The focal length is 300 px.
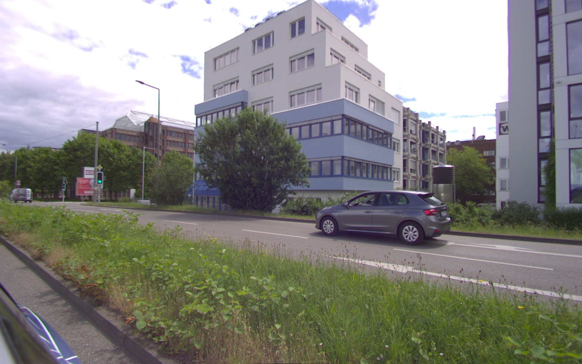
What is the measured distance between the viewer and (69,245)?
20.8 feet

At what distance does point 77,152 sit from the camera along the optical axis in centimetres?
6451

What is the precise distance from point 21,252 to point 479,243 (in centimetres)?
1102

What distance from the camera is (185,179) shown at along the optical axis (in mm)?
24285

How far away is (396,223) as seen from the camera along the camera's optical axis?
821 cm

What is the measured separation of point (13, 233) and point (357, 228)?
9.83 meters

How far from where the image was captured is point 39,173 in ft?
210

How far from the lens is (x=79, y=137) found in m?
64.5

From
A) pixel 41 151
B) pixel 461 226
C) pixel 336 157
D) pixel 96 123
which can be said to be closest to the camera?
pixel 461 226

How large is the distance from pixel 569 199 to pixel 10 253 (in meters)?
24.1

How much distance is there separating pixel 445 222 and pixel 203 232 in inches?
300

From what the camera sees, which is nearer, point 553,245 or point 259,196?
point 553,245

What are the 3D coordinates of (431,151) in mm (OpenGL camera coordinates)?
(30812, 6112, -64327)

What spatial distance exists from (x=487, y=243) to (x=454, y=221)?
179cm

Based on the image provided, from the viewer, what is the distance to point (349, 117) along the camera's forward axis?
2770 cm

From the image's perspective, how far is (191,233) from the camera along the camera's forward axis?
10.6 meters

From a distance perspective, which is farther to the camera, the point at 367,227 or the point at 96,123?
the point at 96,123

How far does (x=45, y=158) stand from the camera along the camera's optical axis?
2516 inches

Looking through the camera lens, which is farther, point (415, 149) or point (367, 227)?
point (415, 149)

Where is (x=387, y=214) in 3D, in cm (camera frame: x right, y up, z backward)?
(279, -90, -836)

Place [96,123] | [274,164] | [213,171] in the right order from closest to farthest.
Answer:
1. [274,164]
2. [213,171]
3. [96,123]

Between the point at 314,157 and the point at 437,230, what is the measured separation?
21.5 metres

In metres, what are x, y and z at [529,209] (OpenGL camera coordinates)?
(16.06, -1.84, -19.97)
